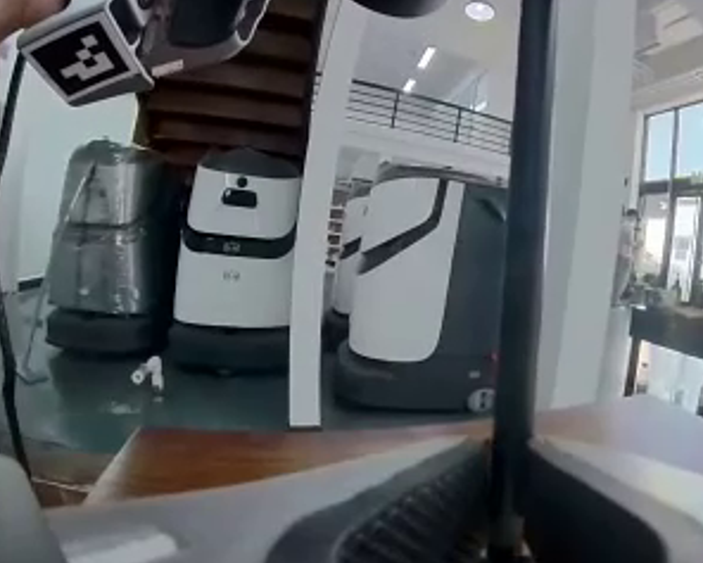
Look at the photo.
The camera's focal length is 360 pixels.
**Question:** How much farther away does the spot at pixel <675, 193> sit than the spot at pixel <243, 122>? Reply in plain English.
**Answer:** Depth-wise, the spot at pixel <675, 193> exceeds the spot at pixel <243, 122> by 8.2 ft.

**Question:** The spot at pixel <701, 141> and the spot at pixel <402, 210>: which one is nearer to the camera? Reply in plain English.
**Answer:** Between the spot at pixel <701, 141> and the spot at pixel <402, 210>, the one more in the foreground is the spot at pixel <402, 210>.

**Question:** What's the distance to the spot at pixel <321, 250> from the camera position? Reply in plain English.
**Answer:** In this image, the depth of the spot at pixel <321, 250> is roughly 3.9 ft.

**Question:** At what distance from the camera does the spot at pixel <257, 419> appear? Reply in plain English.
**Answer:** The depth of the spot at pixel <257, 419> is 4.7 ft.

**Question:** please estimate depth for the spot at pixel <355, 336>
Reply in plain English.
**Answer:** The spot at pixel <355, 336> appears at a camera distance of 5.5 ft.

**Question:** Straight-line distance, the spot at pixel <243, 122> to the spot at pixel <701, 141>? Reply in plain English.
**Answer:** Going straight from the spot at pixel <243, 122> to the spot at pixel <701, 141> covers 26.1 ft.

